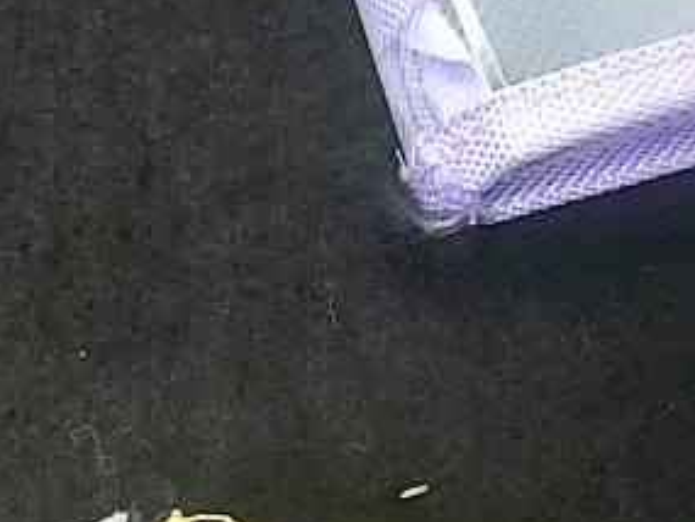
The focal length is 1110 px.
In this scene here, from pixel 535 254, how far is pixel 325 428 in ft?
0.142

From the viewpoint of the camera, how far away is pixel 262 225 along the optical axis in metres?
0.174

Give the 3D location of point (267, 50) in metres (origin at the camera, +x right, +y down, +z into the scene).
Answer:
(-0.013, -0.034, 0.183)

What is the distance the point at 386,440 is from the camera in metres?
0.165

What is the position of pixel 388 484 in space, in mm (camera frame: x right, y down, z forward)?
(6, 33, 163)

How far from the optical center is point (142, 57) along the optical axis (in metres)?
0.180

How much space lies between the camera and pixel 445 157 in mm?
161

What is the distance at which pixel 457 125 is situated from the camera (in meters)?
0.160

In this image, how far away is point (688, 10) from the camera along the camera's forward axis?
197 millimetres

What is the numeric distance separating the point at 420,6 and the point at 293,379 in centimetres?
5.9

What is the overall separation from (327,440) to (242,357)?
18mm

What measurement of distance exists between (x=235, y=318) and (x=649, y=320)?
0.210 feet

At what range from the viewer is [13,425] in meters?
0.160

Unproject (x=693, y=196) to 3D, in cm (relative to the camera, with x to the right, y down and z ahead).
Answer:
(5.5, -1.0, 18.3)

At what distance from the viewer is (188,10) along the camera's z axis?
0.598 ft

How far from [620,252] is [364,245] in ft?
0.132

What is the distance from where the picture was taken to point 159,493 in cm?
15.9

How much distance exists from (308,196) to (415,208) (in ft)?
0.056
